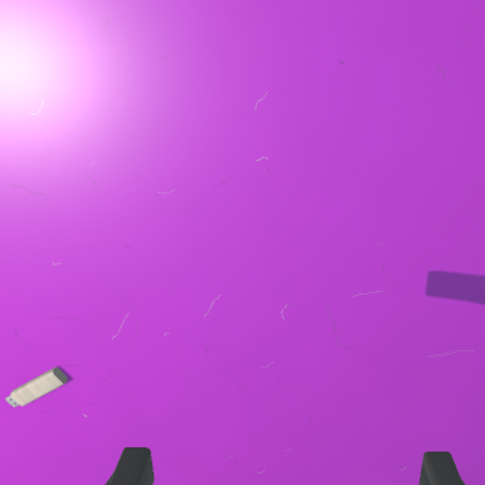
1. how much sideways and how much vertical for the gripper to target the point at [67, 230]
Left by 11.8 cm / up by 1.6 cm
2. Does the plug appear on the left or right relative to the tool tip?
Left
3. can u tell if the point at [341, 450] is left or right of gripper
Right
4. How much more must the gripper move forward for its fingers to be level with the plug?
13.8 cm
